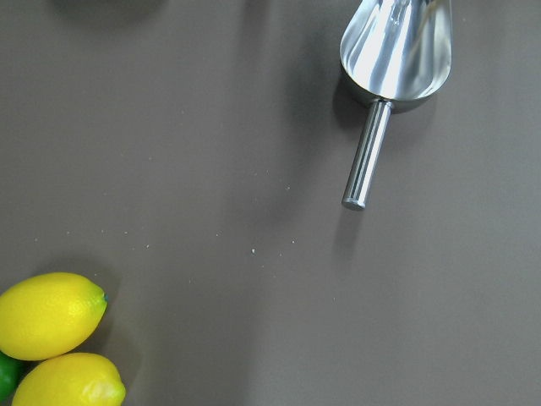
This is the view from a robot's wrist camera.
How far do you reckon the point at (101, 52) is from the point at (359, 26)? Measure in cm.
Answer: 25.4
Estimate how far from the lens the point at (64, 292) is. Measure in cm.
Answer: 30.9
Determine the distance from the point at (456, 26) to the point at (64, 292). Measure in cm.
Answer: 42.9
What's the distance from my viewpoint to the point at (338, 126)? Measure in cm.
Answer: 37.1
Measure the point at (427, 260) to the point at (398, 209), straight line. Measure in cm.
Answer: 5.1
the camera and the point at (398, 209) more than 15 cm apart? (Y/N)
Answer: Y.
